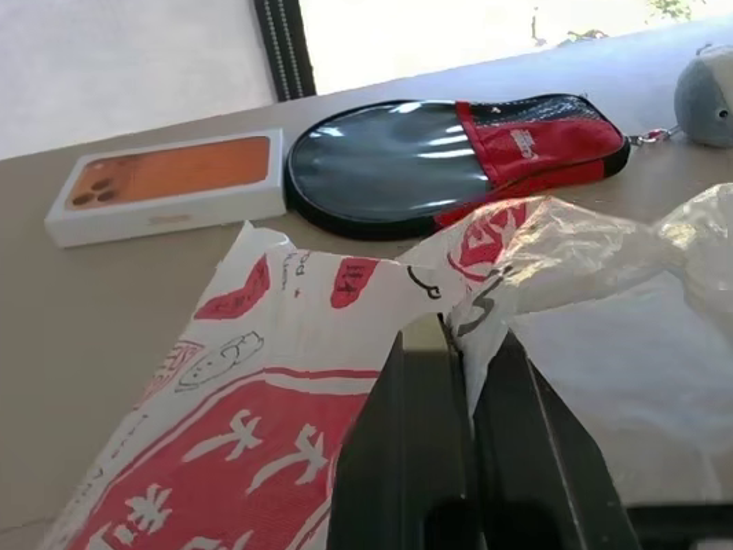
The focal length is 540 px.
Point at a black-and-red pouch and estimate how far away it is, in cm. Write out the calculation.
Location: (439, 160)
Opposite edges: (288, 184), (627, 139)
Size in pixels = √((627 − 288)² + (184 − 139)²) = 342 px
Real size ≈ 26.6 cm
Depth = focal length × real size / size in pixels = 540 × 26.6 / 342 = 42.0 cm
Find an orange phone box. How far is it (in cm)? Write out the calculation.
Location: (171, 187)
Opposite edges: (52, 205), (282, 170)
Size in pixels = √((282 − 52)² + (205 − 170)²) = 233 px
Real size ≈ 18.5 cm
Depth = focal length × real size / size in pixels = 540 × 18.5 / 233 = 42.9 cm
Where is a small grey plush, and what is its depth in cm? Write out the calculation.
Location: (722, 96)
Opposite edges: (717, 148), (731, 46)
Size in pixels = √((731 − 717)² + (148 − 46)²) = 103 px
Real size ≈ 7.4 cm
Depth = focal length × real size / size in pixels = 540 × 7.4 / 103 = 38.8 cm
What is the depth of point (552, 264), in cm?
9.0
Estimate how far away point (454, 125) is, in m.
0.466
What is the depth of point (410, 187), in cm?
41.2
